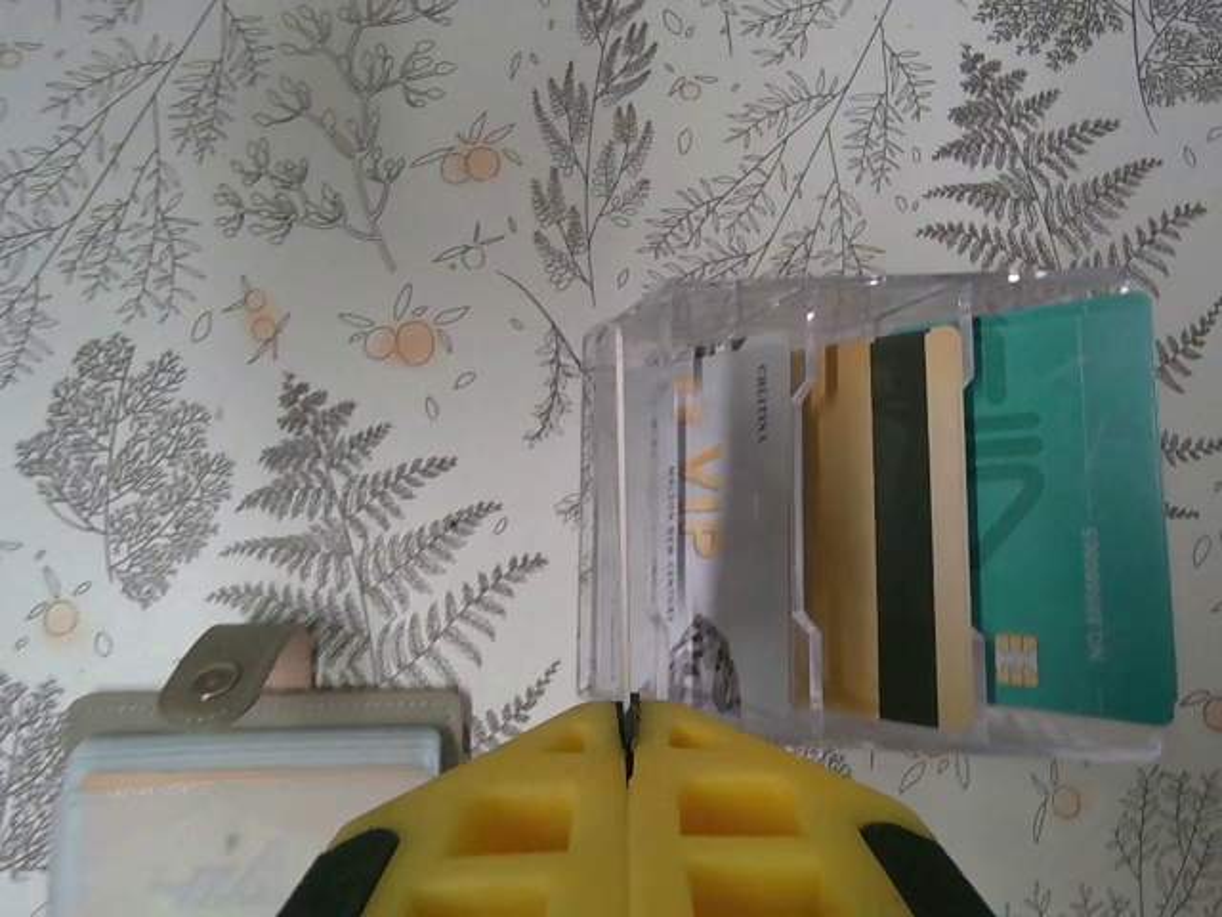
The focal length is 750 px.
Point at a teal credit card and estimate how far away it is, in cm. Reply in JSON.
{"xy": [1072, 577], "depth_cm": 15.6}
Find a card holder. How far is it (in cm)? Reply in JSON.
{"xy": [214, 782], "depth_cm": 18.6}
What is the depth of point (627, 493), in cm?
19.8
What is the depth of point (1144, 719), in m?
0.147
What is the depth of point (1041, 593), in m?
0.159
